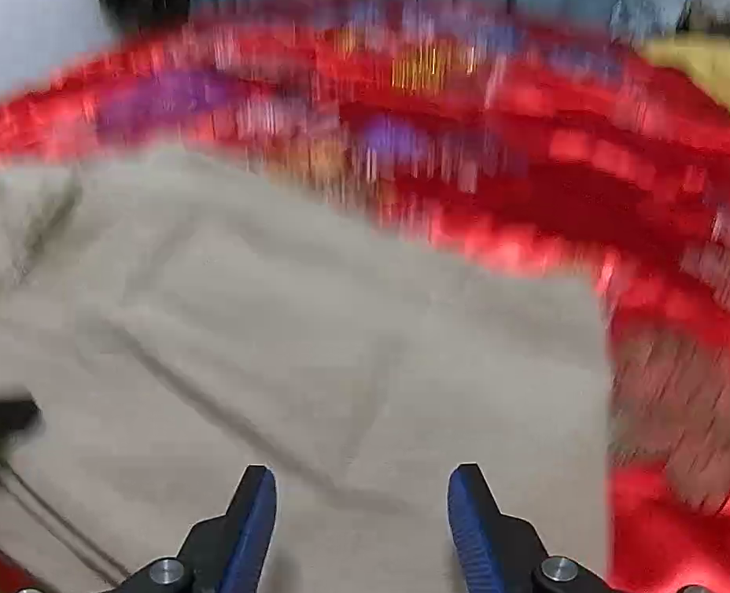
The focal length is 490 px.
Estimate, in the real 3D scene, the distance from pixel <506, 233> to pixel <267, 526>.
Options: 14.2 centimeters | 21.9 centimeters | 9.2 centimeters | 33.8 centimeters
21.9 centimeters
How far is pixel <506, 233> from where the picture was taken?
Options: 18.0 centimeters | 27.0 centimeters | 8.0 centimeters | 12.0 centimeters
27.0 centimeters
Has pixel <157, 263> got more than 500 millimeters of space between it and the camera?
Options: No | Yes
No
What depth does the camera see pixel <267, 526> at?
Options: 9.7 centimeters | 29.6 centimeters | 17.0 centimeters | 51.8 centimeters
9.7 centimeters
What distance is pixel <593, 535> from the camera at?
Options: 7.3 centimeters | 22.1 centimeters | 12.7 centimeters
12.7 centimeters
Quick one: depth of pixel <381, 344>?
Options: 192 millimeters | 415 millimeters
192 millimeters
